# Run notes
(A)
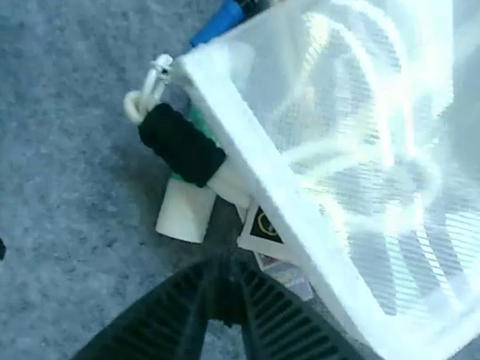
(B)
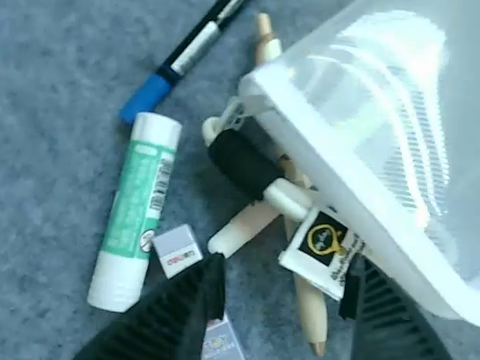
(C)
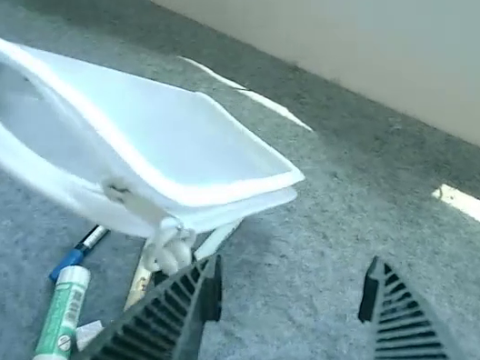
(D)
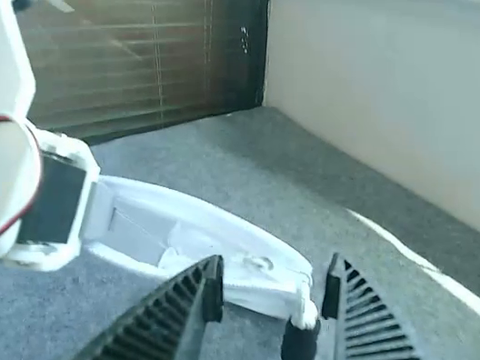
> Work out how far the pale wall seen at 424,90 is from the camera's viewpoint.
474 mm.
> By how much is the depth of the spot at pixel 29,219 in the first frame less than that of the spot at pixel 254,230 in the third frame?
161 mm.
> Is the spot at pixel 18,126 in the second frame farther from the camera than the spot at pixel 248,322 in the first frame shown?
Yes.
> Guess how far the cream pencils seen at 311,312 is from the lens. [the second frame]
163 mm.
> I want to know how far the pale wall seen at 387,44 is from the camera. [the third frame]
469 mm.
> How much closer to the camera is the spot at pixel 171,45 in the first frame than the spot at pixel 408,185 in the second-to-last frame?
216 mm.
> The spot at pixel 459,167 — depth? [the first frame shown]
169 mm.
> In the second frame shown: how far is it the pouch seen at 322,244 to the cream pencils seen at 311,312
30 mm.
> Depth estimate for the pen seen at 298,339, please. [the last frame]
183 mm.
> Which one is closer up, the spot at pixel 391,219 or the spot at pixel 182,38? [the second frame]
The spot at pixel 391,219.
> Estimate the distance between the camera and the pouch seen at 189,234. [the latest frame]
225 mm.
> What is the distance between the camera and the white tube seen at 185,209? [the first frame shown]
160 mm.
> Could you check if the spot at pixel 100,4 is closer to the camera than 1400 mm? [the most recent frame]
Yes.
